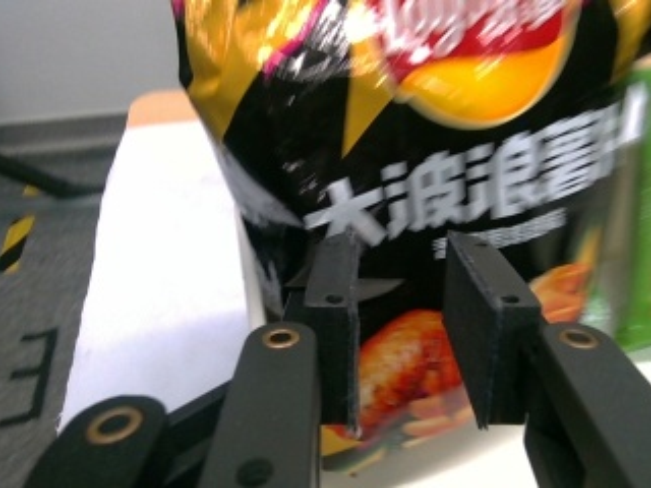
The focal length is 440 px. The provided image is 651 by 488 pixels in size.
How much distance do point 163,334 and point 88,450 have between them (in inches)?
7.28

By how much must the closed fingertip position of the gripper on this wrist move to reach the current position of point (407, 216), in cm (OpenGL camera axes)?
(0.5, 1.5, -1.0)

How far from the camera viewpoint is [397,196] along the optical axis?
11.9 cm

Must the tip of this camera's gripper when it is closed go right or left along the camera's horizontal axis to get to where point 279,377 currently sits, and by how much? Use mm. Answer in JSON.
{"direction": "left", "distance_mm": 24}

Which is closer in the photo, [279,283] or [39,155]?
[279,283]

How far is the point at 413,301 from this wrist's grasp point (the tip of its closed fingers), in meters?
0.026

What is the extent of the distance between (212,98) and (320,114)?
2.6 cm

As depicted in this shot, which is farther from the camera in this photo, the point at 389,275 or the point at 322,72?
the point at 389,275

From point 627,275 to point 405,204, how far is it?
0.151 metres

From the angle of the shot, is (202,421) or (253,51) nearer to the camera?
(202,421)

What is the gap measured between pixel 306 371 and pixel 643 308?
202 millimetres

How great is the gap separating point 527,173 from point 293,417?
103 mm

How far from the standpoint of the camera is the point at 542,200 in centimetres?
12.8

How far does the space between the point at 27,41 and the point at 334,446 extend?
1.424 m

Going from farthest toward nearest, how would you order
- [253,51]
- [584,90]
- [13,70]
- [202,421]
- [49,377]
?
[13,70] > [49,377] > [584,90] > [253,51] > [202,421]

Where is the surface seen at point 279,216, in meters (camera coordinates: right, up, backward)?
(-0.012, 0.007, -0.116)

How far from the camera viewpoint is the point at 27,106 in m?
1.311

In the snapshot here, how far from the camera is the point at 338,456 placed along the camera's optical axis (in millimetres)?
157

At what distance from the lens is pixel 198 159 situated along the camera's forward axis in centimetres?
33.3

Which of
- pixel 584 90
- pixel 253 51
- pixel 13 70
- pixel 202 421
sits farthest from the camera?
pixel 13 70

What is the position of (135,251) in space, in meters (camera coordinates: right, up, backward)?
(-0.112, -0.004, -0.269)

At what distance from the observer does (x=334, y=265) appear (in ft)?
0.284

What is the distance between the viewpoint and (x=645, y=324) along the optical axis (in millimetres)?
196

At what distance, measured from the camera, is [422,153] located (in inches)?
4.54

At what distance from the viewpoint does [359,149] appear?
11.1cm

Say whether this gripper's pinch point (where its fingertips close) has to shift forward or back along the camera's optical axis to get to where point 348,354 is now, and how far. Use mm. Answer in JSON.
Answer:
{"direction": "back", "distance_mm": 36}

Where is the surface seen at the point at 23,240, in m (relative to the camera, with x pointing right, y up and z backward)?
(-0.731, 0.008, -1.120)
